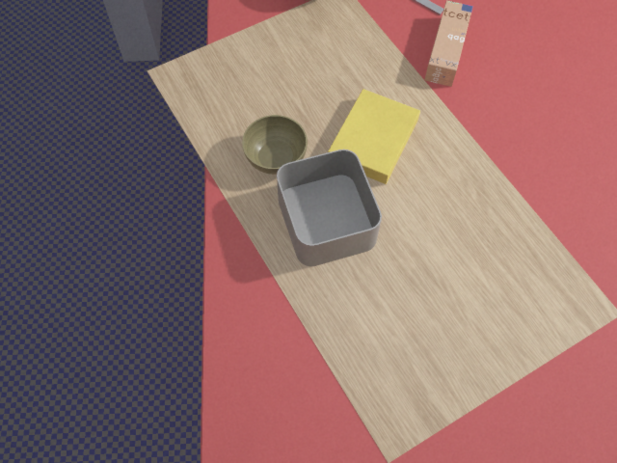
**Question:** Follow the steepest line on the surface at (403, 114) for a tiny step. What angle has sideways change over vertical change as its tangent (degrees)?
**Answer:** 90

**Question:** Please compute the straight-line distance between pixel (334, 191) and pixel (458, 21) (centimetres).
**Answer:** 32

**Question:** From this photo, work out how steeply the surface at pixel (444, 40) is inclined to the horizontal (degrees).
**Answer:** 0

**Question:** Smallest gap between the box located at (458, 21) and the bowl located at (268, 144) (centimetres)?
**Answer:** 21

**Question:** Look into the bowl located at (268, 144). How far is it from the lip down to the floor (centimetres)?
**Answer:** 3

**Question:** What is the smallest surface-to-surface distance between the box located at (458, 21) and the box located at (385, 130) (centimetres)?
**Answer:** 7

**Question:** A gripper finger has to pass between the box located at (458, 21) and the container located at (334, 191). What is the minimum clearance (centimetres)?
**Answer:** 20

